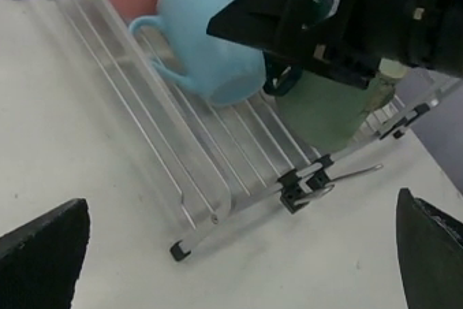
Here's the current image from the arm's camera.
Question: If this picture were rotated 180 degrees, would the sage green cup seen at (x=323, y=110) end up to the left or right of the mug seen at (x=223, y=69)?
a: left
b: right
Answer: a

Question: If the photo were rotated 180 degrees, would the mug be to the left or right of the sage green cup?
a: left
b: right
Answer: b

